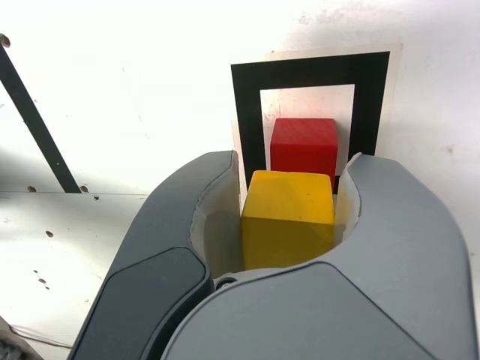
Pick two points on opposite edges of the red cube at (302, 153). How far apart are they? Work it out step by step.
True span ≈ 3.9 cm
Edge pixels: (270, 153), (337, 153)
Span in the image = 337 − 270 = 67 px
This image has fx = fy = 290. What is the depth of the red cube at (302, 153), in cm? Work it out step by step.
Depth = focal length × true span / span in the image = 290 × 3.9 / 67 = 16.9 cm
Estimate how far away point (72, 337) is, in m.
0.51
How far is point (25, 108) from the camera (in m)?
0.24
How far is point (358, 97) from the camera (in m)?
0.19
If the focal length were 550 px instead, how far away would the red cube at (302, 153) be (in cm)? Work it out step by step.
Depth = focal length × true span / span in the image = 550 × 3.9 / 67 = 32.0 cm
